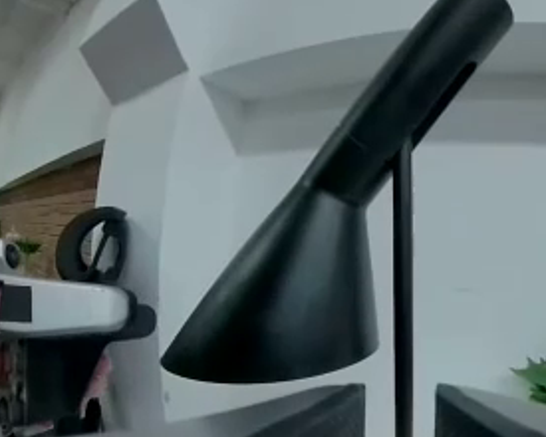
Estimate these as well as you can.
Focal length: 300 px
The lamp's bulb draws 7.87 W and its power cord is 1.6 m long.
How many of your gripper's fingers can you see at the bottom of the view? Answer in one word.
Two
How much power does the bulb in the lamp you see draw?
The lamp's bulb draws 7.87 W.
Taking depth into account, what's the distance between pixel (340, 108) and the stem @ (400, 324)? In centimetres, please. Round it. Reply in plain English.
Around 61 cm.
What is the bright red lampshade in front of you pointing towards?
The lampshade is black, not bright red, and it points downward.
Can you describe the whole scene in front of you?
A black lamp with a slanted, cone-shaped shade on a thin pole fills the middle of the view, in front of a pale wall with recessed areas. On the left are a white piece of equipment with a dark ring-shaped part and a patch of brown brickwork. Some green leaves show at the right edge, and dark gripper fingers reach in from the bottom.
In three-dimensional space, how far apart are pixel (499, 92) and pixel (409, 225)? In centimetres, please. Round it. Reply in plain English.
It's about 53 cm.
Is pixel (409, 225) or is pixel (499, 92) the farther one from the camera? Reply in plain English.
pixel (499, 92)
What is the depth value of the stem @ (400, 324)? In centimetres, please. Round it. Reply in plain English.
About 15 cm.
